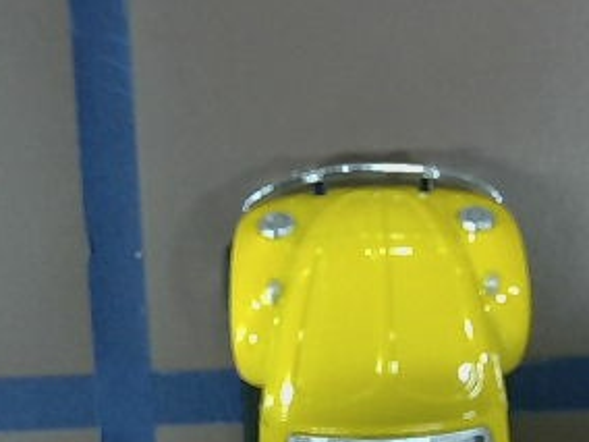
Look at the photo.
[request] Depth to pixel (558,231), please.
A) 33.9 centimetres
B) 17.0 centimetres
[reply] B
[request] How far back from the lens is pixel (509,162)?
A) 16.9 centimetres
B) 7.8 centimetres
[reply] A
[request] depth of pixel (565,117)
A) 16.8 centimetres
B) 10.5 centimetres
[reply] A
